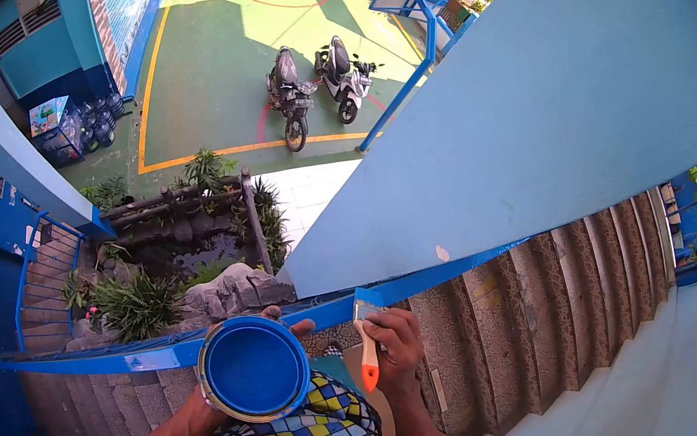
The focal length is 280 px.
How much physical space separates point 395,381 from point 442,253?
0.19 m

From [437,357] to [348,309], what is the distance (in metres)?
1.28

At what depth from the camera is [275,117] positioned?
496.6 centimetres

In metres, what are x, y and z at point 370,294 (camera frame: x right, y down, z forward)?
(0.036, 0.125, 0.443)

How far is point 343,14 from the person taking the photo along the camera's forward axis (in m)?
7.97

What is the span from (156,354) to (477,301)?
61.46 inches

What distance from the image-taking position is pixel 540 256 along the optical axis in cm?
152.4

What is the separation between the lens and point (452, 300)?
1544 mm

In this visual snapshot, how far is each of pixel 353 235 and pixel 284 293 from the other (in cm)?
93.3

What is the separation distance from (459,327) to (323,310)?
1.40 meters

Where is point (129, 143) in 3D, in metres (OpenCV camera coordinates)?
(-4.108, -1.466, 3.884)

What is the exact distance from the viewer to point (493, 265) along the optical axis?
1.54m

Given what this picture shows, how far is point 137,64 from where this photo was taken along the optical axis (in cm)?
439.6

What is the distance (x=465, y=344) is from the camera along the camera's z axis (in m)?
1.49

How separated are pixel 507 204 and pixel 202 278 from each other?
277.0 cm

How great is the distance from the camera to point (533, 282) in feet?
4.82

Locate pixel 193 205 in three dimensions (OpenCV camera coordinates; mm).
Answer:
(-2183, -191, 3484)

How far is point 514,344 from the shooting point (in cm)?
146.0
